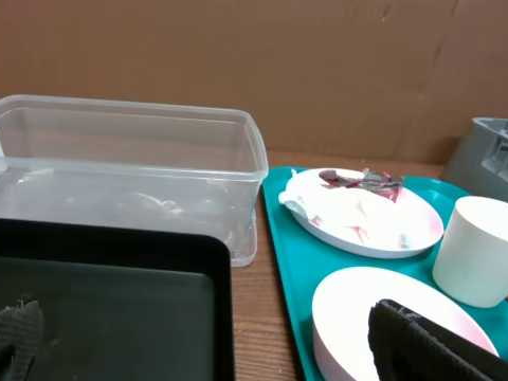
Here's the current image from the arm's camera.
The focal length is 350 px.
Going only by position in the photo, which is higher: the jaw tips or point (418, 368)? the jaw tips
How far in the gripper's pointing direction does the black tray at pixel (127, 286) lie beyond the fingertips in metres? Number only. 0.173
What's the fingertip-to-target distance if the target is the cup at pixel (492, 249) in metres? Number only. 0.302
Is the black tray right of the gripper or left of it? left
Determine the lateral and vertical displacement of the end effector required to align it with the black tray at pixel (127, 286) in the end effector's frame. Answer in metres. 0.072 left, then 0.144 down
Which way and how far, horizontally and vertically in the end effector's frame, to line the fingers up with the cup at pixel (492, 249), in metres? 0.236 right, then 0.095 down
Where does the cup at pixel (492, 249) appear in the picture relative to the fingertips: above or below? above
